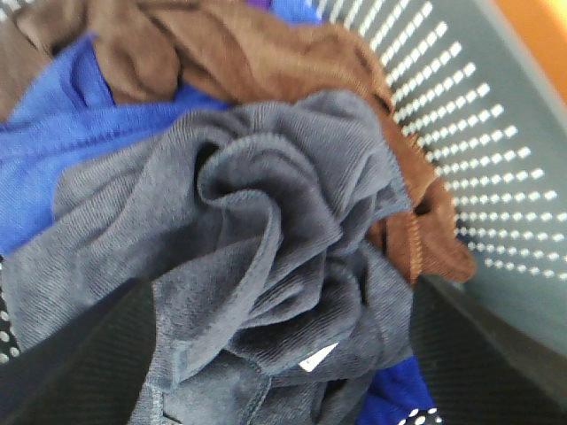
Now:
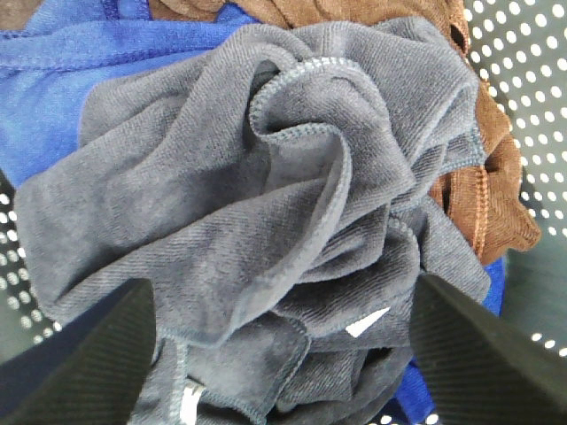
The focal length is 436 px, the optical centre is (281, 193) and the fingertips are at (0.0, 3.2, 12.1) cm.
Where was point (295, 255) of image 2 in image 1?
[225, 307]
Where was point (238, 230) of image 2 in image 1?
[188, 287]
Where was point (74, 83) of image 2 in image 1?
[50, 166]
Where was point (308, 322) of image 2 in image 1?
[261, 362]
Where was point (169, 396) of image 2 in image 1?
out of view
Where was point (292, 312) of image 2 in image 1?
[248, 353]
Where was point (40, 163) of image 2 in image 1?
[23, 236]
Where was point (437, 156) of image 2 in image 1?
[367, 206]
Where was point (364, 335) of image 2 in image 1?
[318, 369]
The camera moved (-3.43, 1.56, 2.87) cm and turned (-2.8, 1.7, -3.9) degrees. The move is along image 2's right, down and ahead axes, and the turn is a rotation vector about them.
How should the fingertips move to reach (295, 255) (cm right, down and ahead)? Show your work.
Same point in image 1: (225, 307)
Lens distortion: small
With the camera's turn undone = (225, 307) rotated by (2.8, -1.7, 3.9) degrees = (206, 281)
Shift in x = 206 - 295 = -89 px
Pixels from centre = 206 - 281 = -75 px
Depth = (focal length · move right - pixels from centre · move ahead) / shift = (436 · (-3.43) - (-75) · 2.87) / (-89) = (-1495.48 - (-215.25)) / (-89) = -1280.23 / (-89) = 14.4 cm
Right of the camera = (x - centre x) · depth / focal length = (295 - 281) · 14.4 / 436 = 0.5 cm
Down from the camera = (y - centre y) · depth / focal length = (255 - 193) · 14.4 / 436 = 2.0 cm
From the fingertips = (right, down, depth) - fingertips = (0.5, 2.0, 14.4) - (0.0, 3.2, 12.1) = (0.5, -1.2, 2.3) cm
Would the fingertips close on that exact spot? no
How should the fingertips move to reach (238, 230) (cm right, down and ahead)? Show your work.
Same point in image 1: (188, 287)
Lens distortion: small
With the camera's turn undone = (188, 287) rotated by (2.8, -1.7, 3.9) degrees = (170, 259)
Shift in x = 170 - 238 = -68 px
Pixels from centre = 170 - 281 = -111 px
Depth = (focal length · move right - pixels from centre · move ahead) / shift = (436 · (-3.43) - (-111) · 2.87) / (-68) = (-1495.48 - (-318.57)) / (-68) = -1176.91 / (-68) = 17.3 cm
Right of the camera = (x - centre x) · depth / focal length = (238 - 281) · 17.3 / 436 = -1.7 cm
Down from the camera = (y - centre y) · depth / focal length = (230 - 193) · 17.3 / 436 = 1.5 cm
From the fingertips = (right, down, depth) - fingertips = (-1.7, 1.5, 17.3) - (0.0, 3.2, 12.1) = (-1.7, -1.7, 5.2) cm
Would the fingertips close on that exact spot? no
